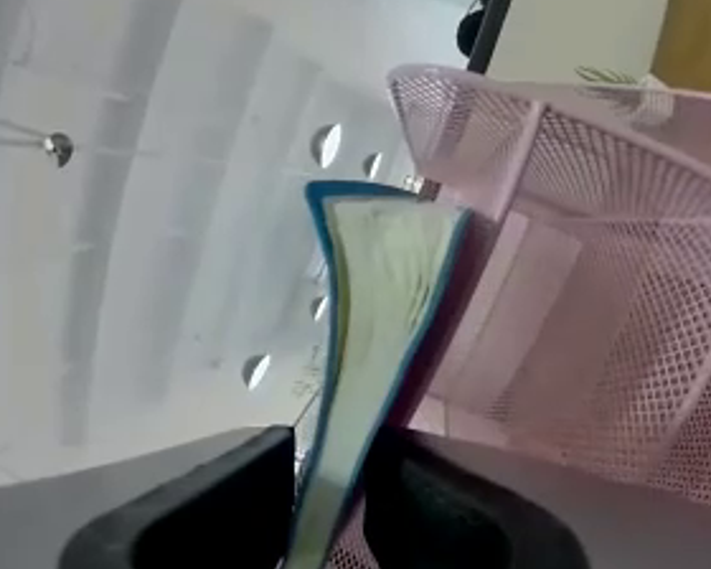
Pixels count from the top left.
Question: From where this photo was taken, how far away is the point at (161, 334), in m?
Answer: 4.711 metres

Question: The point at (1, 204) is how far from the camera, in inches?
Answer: 79.4 inches

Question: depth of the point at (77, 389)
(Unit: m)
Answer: 3.698 metres

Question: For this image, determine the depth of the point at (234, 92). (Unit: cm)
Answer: 380.9 centimetres

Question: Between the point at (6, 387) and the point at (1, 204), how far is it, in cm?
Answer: 175.0 centimetres

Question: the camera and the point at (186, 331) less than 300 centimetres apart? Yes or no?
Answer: no

